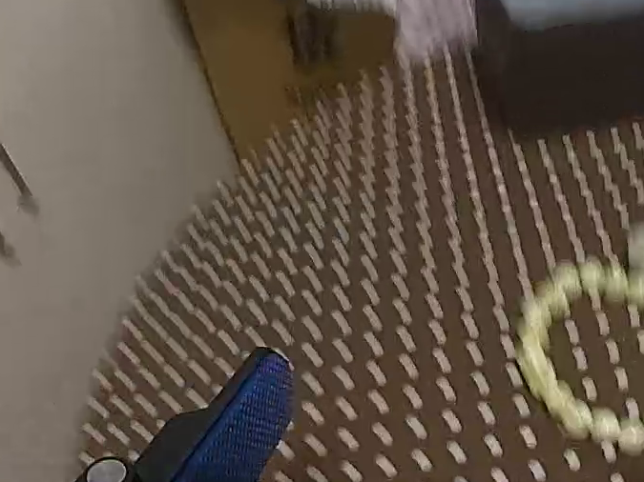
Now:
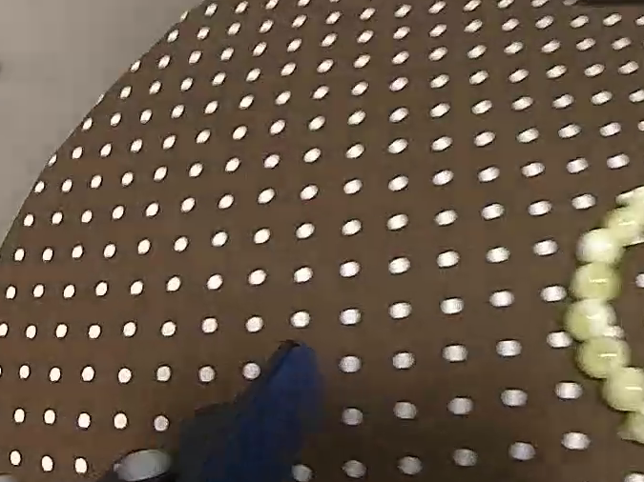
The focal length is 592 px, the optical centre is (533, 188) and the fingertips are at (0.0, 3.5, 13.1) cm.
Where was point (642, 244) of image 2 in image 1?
[565, 304]
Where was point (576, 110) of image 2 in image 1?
[516, 215]
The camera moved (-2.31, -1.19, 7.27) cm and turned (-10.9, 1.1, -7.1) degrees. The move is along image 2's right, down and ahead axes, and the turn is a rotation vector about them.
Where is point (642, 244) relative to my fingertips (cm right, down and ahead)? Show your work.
In image 1: (565, 304)
Lens distortion: small
Without the rotation = (565, 304) rotated by (10.9, -1.1, 7.1) degrees = (546, 192)
Parallax in x = 546 - 642 = -96 px
Pixels from centre = 546 - 533 = 13 px
Depth = (focal length * move right - pixels from centre * move ahead) / parallax = (592 * (-2.31) - 13 * 7.27) / (-96) = (-1367.52 - 94.51) / (-96) = -1462.03 / (-96) = 15.2 cm
Right of the camera = (x - centre x) * depth / focal length = (642 - 533) * 15.2 / 592 = 2.8 cm
Down from the camera = (y - centre y) * depth / focal length = (244 - 188) * 15.2 / 592 = 1.4 cm
Offset = (right, down, depth) - fingertips = (2.8, 1.4, 15.2) - (0.0, 3.5, 13.1) = (2.8, -2.1, 2.1) cm
Between the fingers? no
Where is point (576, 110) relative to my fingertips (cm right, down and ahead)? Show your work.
In image 1: (516, 215)
Lens distortion: small
Without the rotation = (516, 215) rotated by (10.9, -1.1, 7.1) degrees = (508, 99)
Parallax in x = 508 - 576 = -68 px
Pixels from centre = 508 - 533 = -25 px
Depth = (focal length * move right - pixels from centre * move ahead) / parallax = (592 * (-2.31) - (-25) * 7.27) / (-68) = (-1367.52 - (-181.75)) / (-68) = -1185.77 / (-68) = 17.4 cm
Right of the camera = (x - centre x) * depth / focal length = (576 - 533) * 17.4 / 592 = 1.3 cm
Down from the camera = (y - centre y) * depth / focal length = (110 - 188) * 17.4 / 592 = -2.3 cm
Offset = (right, down, depth) - fingertips = (1.3, -2.3, 17.4) - (0.0, 3.5, 13.1) = (1.3, -5.8, 4.3) cm
Between the fingers? no
